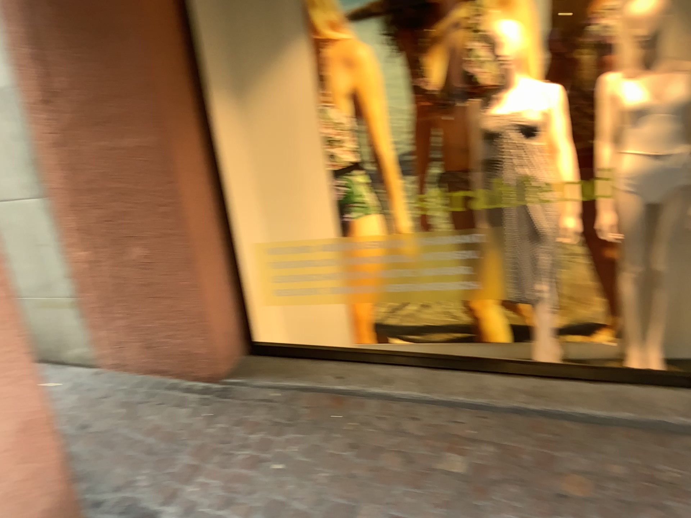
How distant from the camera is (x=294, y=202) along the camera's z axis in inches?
134

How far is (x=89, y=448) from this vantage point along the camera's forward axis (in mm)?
2309

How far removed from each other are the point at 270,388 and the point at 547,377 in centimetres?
123

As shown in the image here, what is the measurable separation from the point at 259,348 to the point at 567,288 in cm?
168

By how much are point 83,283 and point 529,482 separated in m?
2.09

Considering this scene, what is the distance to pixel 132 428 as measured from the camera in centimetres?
242

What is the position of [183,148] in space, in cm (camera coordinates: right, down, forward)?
(-70, -50, 258)

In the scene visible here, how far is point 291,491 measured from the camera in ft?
6.57

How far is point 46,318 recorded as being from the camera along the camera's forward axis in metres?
2.85

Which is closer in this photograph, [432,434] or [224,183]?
[432,434]

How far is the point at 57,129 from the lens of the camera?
2.44 m

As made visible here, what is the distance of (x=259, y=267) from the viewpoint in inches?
109

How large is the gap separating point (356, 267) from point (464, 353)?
810 mm

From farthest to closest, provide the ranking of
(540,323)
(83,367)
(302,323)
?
(302,323) → (540,323) → (83,367)

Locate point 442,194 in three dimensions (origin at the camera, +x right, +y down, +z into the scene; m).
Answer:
(0.56, -0.35, 3.08)

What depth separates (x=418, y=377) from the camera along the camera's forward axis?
2576mm

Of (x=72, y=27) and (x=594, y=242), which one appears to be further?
(x=594, y=242)

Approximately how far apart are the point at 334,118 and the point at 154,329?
145 centimetres

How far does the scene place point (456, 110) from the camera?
288cm

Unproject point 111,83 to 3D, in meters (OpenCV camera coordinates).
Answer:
(-0.93, -0.72, 2.33)

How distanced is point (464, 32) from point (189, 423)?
7.38 feet

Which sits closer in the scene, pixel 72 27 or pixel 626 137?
pixel 72 27

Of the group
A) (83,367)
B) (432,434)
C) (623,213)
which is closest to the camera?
(432,434)
